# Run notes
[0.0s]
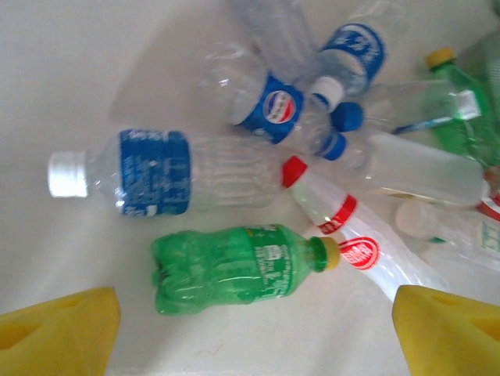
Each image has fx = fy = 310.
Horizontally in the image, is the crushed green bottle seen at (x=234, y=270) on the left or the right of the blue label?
Right.
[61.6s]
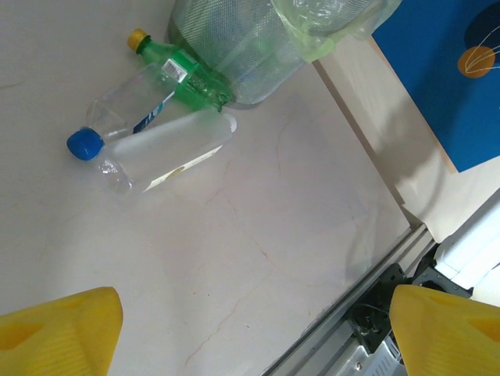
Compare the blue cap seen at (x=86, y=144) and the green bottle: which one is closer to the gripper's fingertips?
The blue cap.
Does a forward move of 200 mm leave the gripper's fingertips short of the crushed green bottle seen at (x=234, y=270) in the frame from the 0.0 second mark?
No.
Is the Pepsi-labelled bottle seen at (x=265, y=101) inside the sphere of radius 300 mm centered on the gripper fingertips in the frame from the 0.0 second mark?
Yes.
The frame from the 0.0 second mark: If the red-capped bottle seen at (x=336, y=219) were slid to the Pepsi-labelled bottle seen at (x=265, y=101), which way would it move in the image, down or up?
Up.
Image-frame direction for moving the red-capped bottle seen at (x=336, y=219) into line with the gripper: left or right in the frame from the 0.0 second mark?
Left.
